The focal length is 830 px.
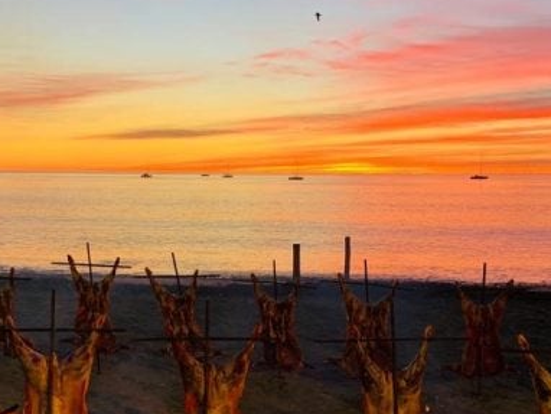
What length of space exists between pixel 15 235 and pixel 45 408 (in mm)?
66231

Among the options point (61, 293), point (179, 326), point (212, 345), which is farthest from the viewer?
point (61, 293)

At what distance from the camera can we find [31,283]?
3458cm

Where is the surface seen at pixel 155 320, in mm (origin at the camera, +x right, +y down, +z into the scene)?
(-3669, 3502, 25530)

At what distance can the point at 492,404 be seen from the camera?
1590 centimetres

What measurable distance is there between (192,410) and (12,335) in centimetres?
248

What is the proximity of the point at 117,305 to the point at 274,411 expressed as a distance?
13761mm

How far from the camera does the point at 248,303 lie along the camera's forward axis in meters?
30.1

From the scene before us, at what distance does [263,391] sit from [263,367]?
5.70ft

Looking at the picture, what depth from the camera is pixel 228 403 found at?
35.1 feet

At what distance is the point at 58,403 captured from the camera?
10859 mm

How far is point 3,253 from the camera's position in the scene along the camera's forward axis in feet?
196

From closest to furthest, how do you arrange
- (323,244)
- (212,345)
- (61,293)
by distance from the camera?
(212,345) → (61,293) → (323,244)

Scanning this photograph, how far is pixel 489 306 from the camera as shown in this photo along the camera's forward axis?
1712cm

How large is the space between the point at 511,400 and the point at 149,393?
7281 millimetres

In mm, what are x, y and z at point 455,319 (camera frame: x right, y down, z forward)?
(5818, 3646, 26542)

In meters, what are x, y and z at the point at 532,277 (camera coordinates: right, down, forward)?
(14.33, 3.93, 45.55)

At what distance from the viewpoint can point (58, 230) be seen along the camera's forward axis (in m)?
80.7

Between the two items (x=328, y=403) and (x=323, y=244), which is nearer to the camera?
(x=328, y=403)

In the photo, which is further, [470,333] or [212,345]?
[212,345]

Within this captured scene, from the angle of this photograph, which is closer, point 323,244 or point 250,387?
point 250,387

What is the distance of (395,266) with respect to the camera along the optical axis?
51.9 m

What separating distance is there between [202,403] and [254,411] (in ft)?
18.0
